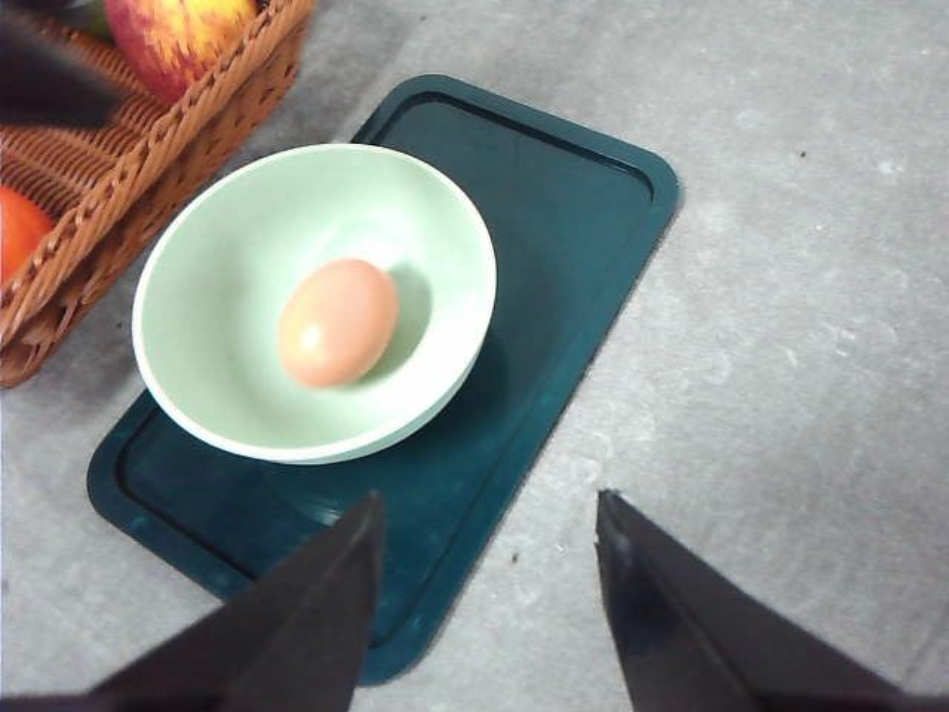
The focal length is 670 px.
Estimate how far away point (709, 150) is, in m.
0.335
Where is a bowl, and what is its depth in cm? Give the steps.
Location: (194, 281)
Endpoints: (134, 304), (494, 304)
Size in the image = 494 - 134 = 360 px
Physical size: about 13.1 cm
Depth = focal length * physical size / size in the image = 670 * 13.1 / 360 = 24.4 cm
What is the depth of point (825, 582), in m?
0.249
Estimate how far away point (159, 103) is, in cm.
36.2
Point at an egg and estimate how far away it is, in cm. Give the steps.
Location: (337, 321)
Endpoints: (307, 384), (368, 262)
Size in the image = sqrt((368 - 307)^2 + (384 - 262)^2) = 136 px
Physical size: about 5.5 cm
Depth = focal length * physical size / size in the image = 670 * 5.5 / 136 = 27.1 cm
